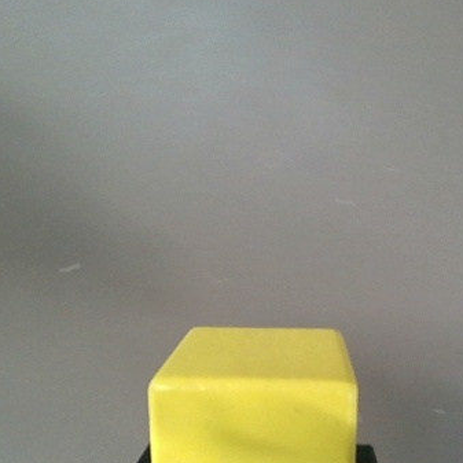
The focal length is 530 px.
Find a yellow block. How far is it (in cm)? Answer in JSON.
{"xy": [250, 405], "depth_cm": 12.4}
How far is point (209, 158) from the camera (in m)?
0.341
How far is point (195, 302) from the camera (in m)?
0.357
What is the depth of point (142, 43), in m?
0.335
